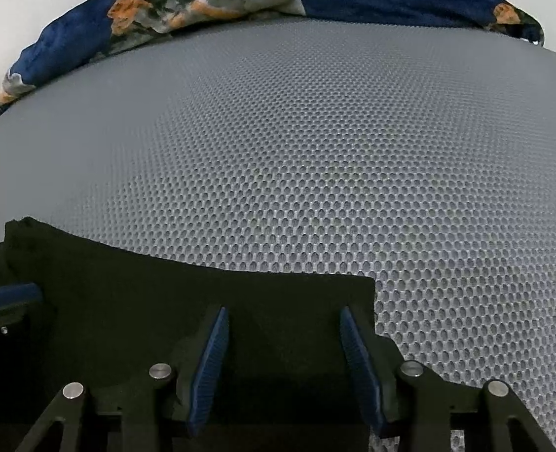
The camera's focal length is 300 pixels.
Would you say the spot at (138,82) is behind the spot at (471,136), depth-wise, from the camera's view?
yes

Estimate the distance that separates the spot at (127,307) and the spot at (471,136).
253 mm

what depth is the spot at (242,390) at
112 mm

